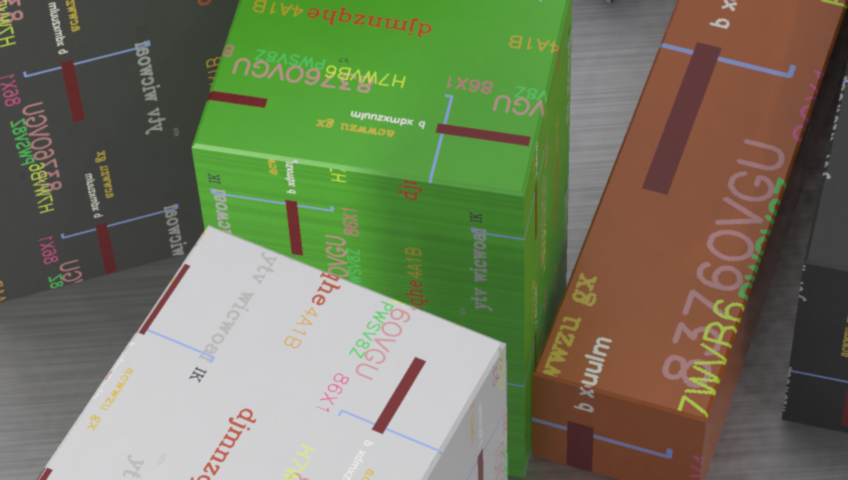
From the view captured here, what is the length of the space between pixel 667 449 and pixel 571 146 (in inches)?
4.66

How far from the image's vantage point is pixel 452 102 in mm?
628

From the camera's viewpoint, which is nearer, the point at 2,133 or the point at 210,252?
the point at 210,252

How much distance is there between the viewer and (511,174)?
2.018ft

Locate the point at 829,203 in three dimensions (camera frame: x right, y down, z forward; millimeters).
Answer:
(99, -9, 671)

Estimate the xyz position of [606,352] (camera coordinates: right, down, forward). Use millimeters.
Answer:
(46, 28, 686)

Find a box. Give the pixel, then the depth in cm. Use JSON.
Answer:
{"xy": [405, 158], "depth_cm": 61.9}

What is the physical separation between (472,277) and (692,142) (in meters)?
0.107

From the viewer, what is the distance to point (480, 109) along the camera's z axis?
0.626m

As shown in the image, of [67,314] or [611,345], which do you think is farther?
[67,314]

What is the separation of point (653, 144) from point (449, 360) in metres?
0.205

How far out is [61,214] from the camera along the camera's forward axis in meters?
0.726

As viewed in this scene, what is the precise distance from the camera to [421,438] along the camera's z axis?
1.717ft

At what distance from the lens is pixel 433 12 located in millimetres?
644

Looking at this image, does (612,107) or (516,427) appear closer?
(516,427)

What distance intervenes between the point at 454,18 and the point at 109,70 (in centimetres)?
9.7

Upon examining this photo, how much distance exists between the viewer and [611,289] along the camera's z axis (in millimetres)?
697

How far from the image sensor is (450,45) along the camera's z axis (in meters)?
0.638
